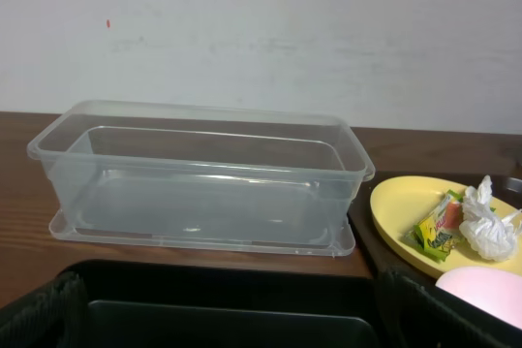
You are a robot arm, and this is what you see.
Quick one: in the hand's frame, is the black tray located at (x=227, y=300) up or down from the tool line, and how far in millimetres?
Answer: down: 141 mm
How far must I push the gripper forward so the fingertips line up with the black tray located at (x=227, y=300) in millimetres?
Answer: 121 mm
